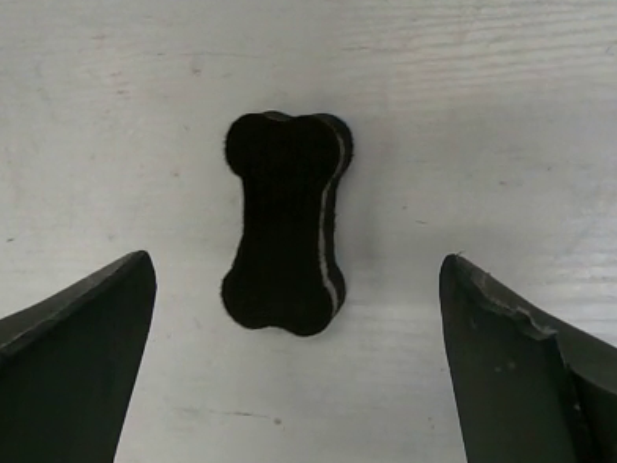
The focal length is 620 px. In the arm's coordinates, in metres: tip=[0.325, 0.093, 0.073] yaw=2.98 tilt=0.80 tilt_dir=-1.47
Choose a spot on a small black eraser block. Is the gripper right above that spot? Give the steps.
Small black eraser block: pixel (284, 281)
Where the gripper would land: (352, 226)
Gap right in the image: about -0.019 m
Gap up in the image: about -0.016 m
Image right, in the arm's axes = (cos(yaw), sin(yaw)) = (cos(2.98), sin(2.98)) = (-0.987, 0.161)
Image up, in the arm's axes = (-sin(yaw), cos(yaw)) = (-0.161, -0.987)
Move = gap right * image right + gap up * image up = -0.019 * (-0.987, 0.161) + (-0.016) * (-0.161, -0.987) = (0.021, 0.013) m
New position = tip + move = (0.325, 0.093) + (0.021, 0.013) = (0.346, 0.106) m
Length of the move = sqrt(0.021^2 + 0.013^2) = 0.025 m
Lined up (within 0.02 m)? 0.025 >= 0.02, so no
